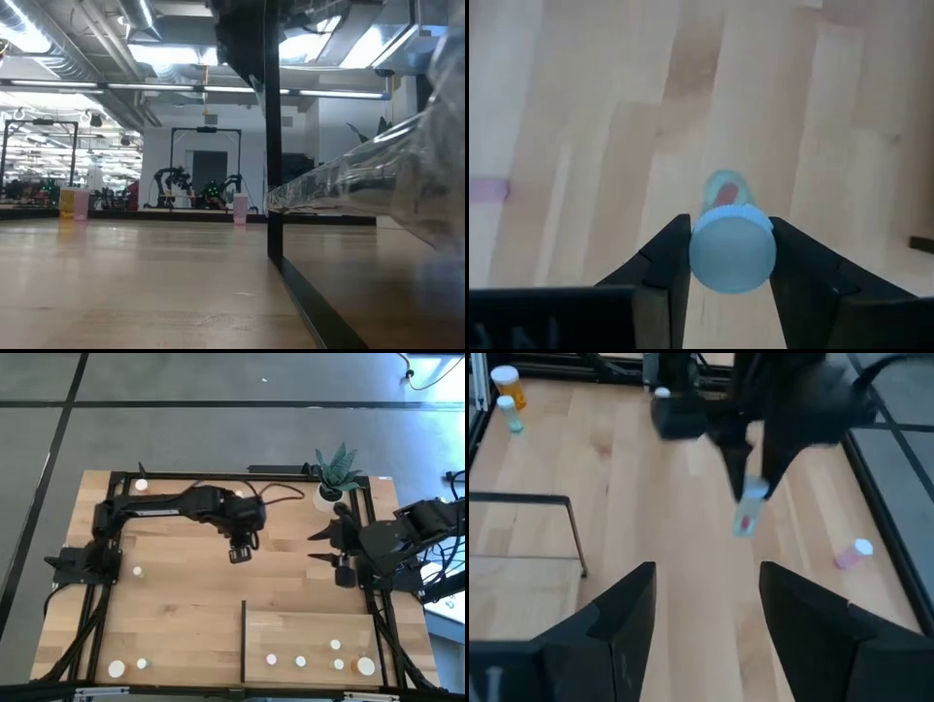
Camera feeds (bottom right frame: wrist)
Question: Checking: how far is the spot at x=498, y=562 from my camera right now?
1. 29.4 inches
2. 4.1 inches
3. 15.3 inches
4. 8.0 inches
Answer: 3.

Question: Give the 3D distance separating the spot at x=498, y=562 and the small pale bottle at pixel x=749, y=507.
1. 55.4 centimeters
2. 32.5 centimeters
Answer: 2.

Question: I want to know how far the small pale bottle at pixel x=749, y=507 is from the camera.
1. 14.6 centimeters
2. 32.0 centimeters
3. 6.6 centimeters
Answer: 2.

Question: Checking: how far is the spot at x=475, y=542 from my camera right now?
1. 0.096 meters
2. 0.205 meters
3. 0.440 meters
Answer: 3.

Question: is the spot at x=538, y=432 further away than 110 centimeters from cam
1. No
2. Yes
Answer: 1.

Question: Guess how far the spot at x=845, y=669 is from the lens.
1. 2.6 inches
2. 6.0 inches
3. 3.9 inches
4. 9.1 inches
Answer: 1.

